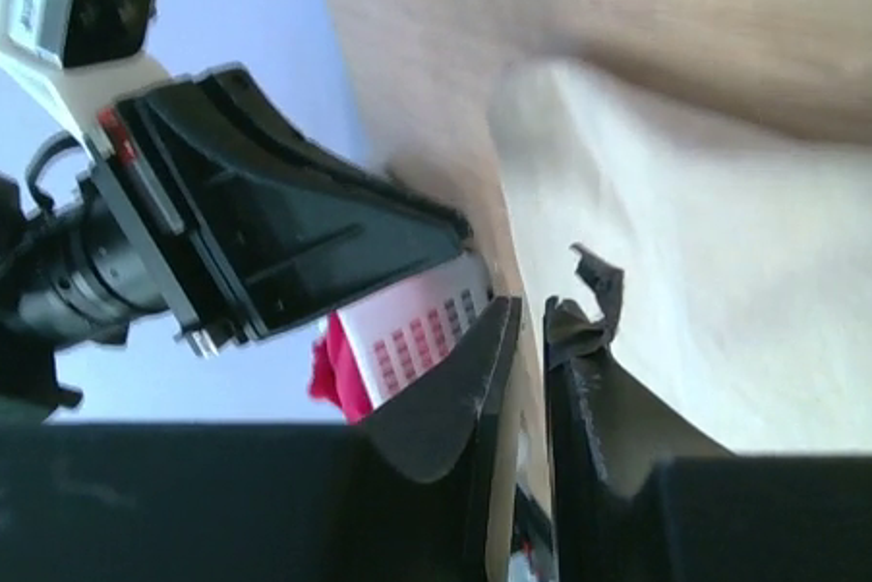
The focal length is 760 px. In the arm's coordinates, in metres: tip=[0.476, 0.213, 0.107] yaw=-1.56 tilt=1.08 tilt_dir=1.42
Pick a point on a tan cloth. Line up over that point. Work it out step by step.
Tan cloth: pixel (828, 298)
Spot straight below the gripper: (828, 188)
Gap right in the picture ≈ 0.011 m
Gap up in the picture ≈ -0.027 m
Picture right, in the arm's axes = (cos(yaw), sin(yaw)) = (cos(-1.56), sin(-1.56)) = (0.011, -1.000)
Picture up, in the arm's axes = (-sin(yaw), cos(yaw)) = (1.000, 0.011)
Move = gap right × picture right + gap up × picture up = 0.011 × (0.011, -1.000) + (-0.027) × (1.000, 0.011) = (-0.027, -0.011) m
Target = tip + move = (0.476, 0.213) + (-0.027, -0.011) = (0.449, 0.202) m
Distance to move = √((-0.027)² + (-0.011)²) = 0.029 m
Lined up before the move (within 0.02 m)? 0.029 ≥ 0.02, so no
